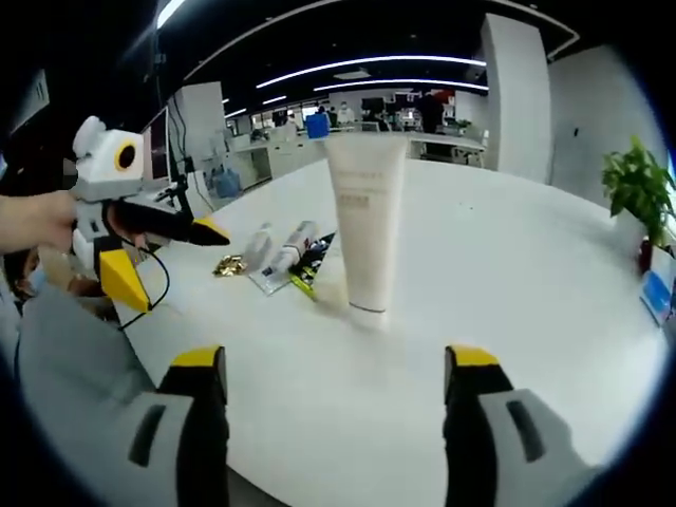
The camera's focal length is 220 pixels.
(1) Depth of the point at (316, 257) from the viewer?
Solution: Looks like 34.8 cm.
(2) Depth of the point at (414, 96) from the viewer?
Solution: Looks like 373.8 cm.
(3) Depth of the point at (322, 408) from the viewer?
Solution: Looks like 15.9 cm.
